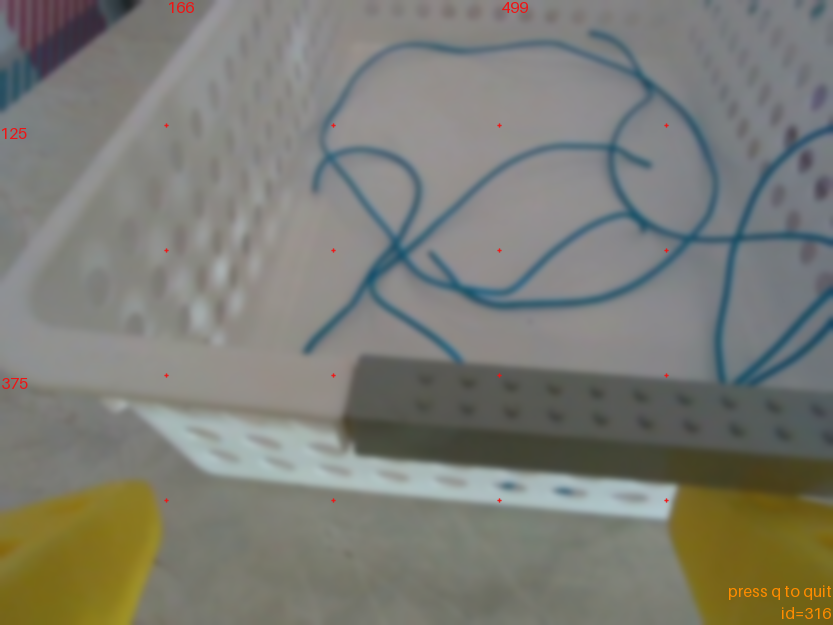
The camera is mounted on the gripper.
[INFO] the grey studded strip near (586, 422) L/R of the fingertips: right
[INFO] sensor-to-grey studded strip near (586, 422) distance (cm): 7
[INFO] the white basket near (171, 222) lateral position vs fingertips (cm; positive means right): -6
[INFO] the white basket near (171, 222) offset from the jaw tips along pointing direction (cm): 6
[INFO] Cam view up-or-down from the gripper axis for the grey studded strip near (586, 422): up
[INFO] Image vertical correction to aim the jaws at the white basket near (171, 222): up
